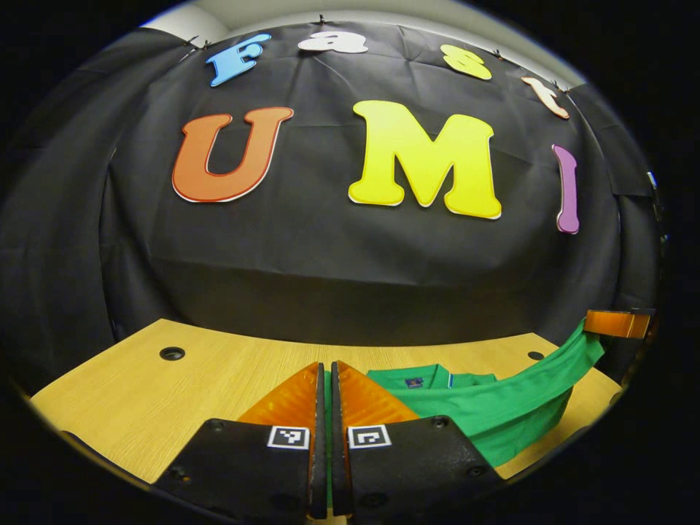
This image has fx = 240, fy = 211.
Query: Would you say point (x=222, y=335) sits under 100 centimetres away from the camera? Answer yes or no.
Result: Yes.
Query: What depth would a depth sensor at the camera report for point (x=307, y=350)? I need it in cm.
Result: From the lens, point (x=307, y=350) is about 42.0 centimetres away.
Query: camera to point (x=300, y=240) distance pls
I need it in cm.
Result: The camera sees point (x=300, y=240) at a depth of 42.0 centimetres.
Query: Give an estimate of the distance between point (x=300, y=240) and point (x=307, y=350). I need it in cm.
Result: Between point (x=300, y=240) and point (x=307, y=350), the distance is 24.2 centimetres.
